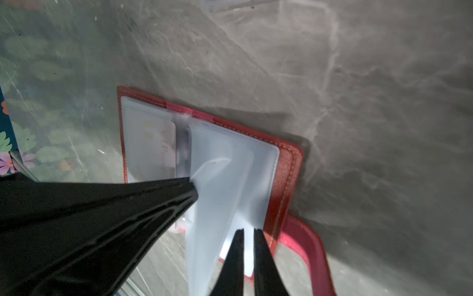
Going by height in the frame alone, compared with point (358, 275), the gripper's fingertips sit higher.
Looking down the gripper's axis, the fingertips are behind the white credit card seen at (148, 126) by 2.6 in.
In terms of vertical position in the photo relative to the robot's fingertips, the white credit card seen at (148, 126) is further up.
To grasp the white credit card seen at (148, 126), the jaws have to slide left.
